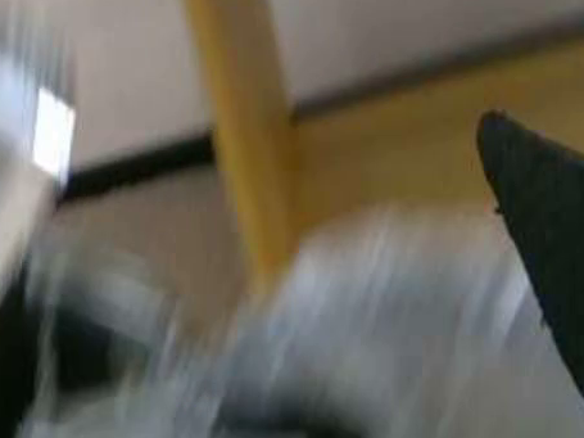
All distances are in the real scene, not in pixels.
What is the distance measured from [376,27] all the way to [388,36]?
0.020 m

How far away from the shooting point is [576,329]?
109 mm

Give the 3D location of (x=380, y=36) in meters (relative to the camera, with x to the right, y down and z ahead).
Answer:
(0.125, -0.200, 0.927)

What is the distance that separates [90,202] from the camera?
1035 mm

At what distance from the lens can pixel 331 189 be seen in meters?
0.727

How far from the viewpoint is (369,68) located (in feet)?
3.124

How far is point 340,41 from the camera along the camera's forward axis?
0.930 meters

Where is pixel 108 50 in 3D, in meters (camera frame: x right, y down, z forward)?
(-0.273, -0.187, 0.883)

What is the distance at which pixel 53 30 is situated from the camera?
864 millimetres

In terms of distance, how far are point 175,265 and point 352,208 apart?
11.64 inches

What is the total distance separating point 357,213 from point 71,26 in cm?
46.9

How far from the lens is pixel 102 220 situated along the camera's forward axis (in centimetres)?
99.5

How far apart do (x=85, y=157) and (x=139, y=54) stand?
172 millimetres

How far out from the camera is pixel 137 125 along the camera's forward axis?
941 millimetres

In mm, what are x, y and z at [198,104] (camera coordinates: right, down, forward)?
(-144, -131, 935)

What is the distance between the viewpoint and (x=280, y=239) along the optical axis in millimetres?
553
